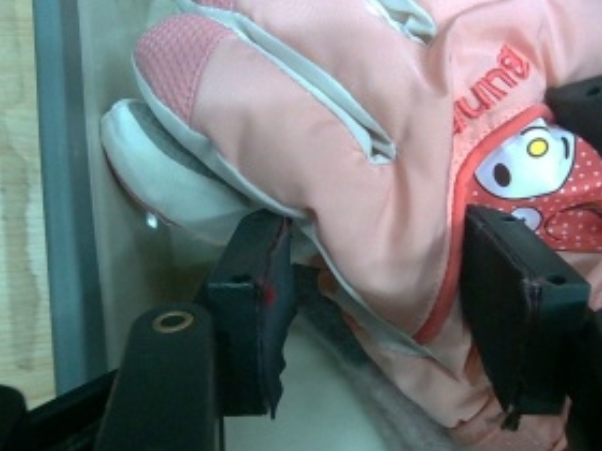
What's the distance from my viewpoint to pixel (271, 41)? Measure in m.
0.082 metres

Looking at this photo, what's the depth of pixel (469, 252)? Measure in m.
0.081 metres

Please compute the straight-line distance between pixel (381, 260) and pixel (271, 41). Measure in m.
0.043 metres

